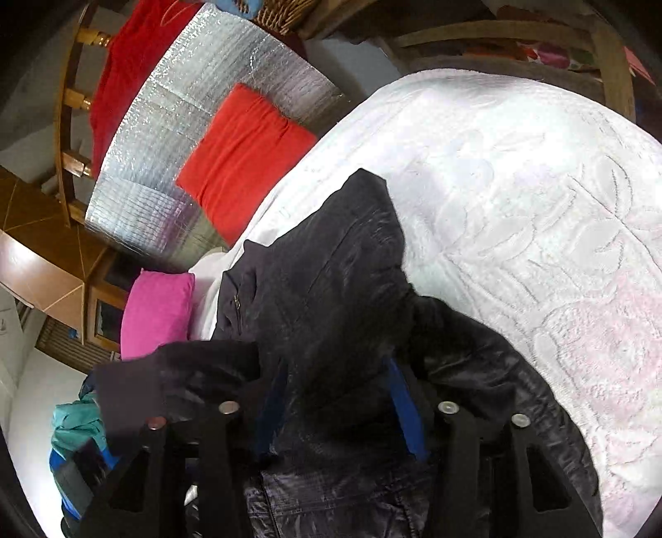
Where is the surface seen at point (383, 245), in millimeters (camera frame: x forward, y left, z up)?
(160, -31, 28)

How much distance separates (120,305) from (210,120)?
0.776 meters

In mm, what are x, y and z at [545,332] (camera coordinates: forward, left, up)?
(114, -128, -27)

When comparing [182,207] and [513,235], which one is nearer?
[513,235]

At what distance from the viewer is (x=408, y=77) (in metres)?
0.355

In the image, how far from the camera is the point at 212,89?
1.770 feet

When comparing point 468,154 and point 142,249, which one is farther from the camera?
point 142,249

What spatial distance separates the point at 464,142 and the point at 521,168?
0.259 ft

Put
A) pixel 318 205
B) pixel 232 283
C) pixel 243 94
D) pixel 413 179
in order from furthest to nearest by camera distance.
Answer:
pixel 243 94, pixel 232 283, pixel 318 205, pixel 413 179

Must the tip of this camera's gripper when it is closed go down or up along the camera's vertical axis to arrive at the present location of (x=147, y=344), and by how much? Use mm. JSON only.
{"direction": "down", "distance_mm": 95}

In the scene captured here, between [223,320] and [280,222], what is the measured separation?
194 mm

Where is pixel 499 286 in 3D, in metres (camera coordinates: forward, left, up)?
(0.145, -0.110, 0.001)

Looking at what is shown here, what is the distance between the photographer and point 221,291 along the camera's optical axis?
436mm

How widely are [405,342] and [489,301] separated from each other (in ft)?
0.232

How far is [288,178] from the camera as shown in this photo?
0.492m

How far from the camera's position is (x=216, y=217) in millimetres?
681

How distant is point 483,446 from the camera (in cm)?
6.0

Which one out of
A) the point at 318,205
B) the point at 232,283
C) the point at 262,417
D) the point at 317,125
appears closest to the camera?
the point at 262,417

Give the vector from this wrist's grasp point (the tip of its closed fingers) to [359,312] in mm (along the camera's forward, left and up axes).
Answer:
(19, -13, 22)

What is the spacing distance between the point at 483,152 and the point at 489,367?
7.96 inches

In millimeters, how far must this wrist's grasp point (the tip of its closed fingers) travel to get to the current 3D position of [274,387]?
45

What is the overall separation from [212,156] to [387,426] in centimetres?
81.3

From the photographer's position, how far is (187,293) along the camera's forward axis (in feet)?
1.540

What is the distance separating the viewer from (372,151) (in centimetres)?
32.1

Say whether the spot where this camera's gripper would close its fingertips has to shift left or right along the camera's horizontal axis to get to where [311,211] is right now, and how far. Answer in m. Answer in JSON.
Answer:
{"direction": "left", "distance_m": 0.037}

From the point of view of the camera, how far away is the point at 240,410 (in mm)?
75

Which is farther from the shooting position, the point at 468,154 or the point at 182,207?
the point at 182,207
